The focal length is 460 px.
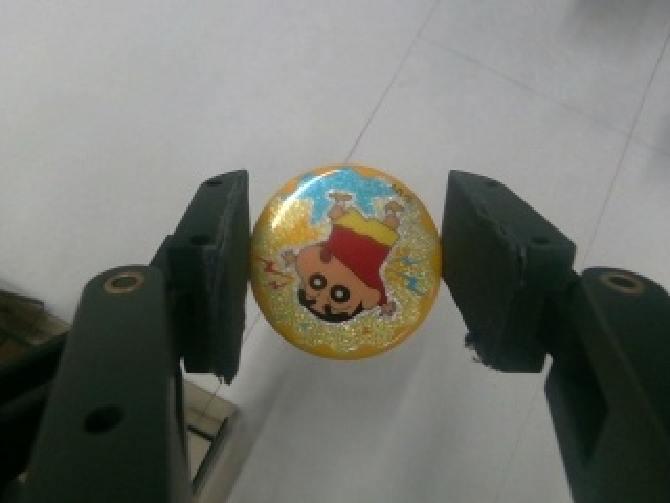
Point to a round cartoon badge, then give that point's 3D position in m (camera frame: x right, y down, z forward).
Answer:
[346, 263], at (0.002, 0.002, 0.091)

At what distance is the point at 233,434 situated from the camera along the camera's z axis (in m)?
0.139

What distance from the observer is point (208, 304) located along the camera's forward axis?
7.4 centimetres

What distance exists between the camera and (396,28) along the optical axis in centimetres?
18.6

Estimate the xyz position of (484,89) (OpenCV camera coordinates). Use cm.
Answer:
(5.9, -6.4, 18.2)

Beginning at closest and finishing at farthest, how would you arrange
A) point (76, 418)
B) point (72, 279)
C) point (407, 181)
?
1. point (76, 418)
2. point (72, 279)
3. point (407, 181)

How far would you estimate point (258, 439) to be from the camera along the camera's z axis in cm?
14.0

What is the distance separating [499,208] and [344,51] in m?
0.121

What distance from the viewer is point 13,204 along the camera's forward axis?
0.152 m

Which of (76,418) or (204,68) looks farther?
(204,68)

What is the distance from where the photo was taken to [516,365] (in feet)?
0.263

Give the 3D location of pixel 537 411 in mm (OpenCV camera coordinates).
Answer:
(66, 52, 150)

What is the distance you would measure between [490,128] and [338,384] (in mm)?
112

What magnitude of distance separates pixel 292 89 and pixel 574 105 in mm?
113

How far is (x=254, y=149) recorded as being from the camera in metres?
0.165

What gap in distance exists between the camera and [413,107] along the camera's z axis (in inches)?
6.95

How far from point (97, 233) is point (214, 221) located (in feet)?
0.306

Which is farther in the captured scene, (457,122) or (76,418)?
(457,122)
